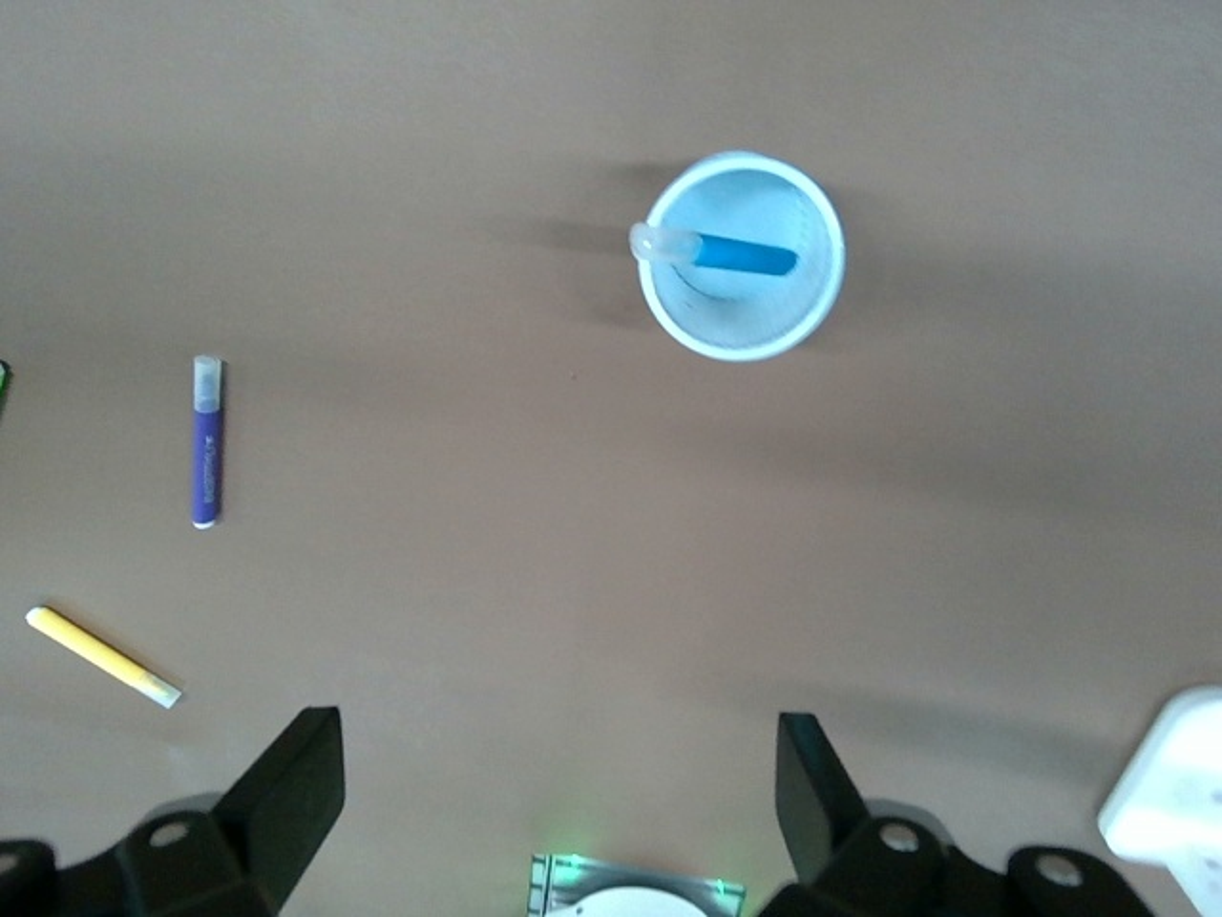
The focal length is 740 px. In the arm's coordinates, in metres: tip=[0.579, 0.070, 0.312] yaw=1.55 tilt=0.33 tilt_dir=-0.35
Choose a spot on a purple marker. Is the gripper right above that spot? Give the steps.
Purple marker: pixel (205, 478)
Where the gripper would land: (648, 344)
Gap right in the image ≈ -0.307 m
Gap up in the image ≈ -0.098 m
Image right, in the arm's axes = (cos(yaw), sin(yaw)) = (cos(1.55), sin(1.55)) = (0.021, 1.000)
Image up, in the arm's axes = (-sin(yaw), cos(yaw)) = (-1.000, 0.021)
Move = gap right · image right + gap up · image up = -0.307 · (0.021, 1.000) + (-0.098) · (-1.000, 0.021) = (0.092, -0.309) m
Target = tip + move = (0.579, 0.070) + (0.092, -0.309) = (0.671, -0.239) m
Distance to move = √(0.092² + (-0.309)²) = 0.322 m
Lined up (within 0.02 m)? 0.322 ≥ 0.02, so no
